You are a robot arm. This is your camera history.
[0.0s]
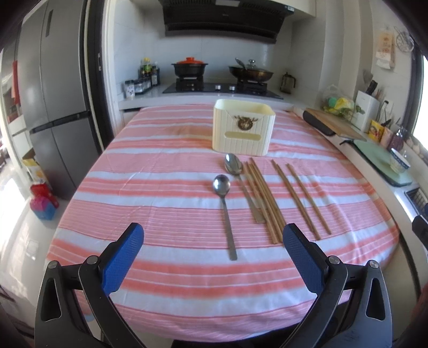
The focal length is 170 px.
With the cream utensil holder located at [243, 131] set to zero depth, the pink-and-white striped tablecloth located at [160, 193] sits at -8.1 cm.
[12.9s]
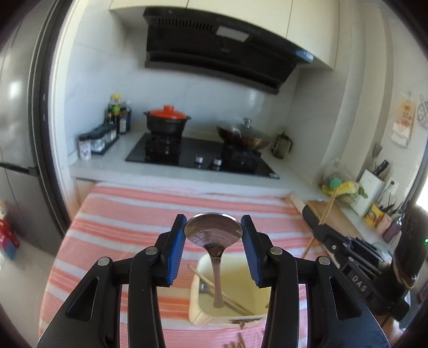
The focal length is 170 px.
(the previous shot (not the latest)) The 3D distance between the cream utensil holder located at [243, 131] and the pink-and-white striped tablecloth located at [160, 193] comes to 25.3 cm.
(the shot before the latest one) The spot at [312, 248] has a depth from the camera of 7.4 cm.
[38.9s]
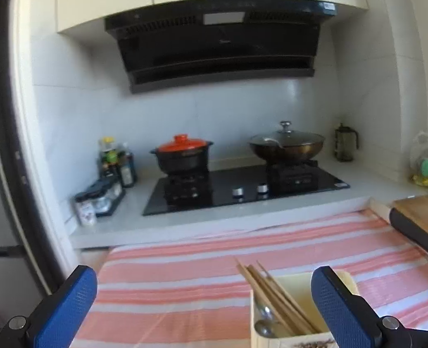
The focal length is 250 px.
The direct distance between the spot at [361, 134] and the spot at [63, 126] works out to 129.0 cm.
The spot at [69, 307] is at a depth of 7.6 cm.
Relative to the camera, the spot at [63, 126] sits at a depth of 79.1 cm.
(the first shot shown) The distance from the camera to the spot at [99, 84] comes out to 60.6 cm.
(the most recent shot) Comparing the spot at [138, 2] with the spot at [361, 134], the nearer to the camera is the spot at [138, 2].
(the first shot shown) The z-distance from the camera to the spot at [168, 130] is 55.2 cm.
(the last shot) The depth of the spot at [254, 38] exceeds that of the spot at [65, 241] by 29.2 cm.
